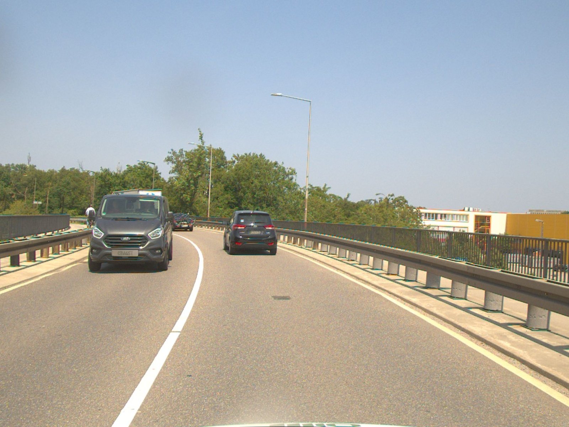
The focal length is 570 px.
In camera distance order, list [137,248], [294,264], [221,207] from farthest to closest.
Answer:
[221,207], [294,264], [137,248]

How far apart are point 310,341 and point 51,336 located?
10.5ft

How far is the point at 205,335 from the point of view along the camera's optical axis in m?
7.21

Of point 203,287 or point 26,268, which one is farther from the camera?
point 26,268

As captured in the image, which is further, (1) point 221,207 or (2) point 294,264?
(1) point 221,207

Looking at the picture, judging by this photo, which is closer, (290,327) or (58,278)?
(290,327)

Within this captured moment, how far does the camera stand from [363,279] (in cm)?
1346

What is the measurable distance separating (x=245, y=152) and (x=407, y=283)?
66.5 m

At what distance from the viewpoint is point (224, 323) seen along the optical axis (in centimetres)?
800

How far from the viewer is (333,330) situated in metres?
7.51

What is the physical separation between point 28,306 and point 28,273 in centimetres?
454

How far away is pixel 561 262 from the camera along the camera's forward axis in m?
11.7

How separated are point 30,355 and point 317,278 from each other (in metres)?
8.34

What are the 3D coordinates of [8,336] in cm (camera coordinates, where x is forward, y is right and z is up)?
(720, -345, -147)

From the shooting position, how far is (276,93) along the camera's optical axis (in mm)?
36185

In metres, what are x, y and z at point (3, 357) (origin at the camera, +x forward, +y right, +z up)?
(6.14, -3.01, -1.47)

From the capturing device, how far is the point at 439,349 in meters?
6.76

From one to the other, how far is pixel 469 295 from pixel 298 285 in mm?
3706

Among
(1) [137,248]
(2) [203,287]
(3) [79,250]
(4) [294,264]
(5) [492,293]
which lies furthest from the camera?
(3) [79,250]

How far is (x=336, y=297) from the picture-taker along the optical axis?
34.8ft

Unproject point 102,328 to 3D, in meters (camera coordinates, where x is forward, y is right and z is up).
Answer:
(7.64, -2.42, -1.46)

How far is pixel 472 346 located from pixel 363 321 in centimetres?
185

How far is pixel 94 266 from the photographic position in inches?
645
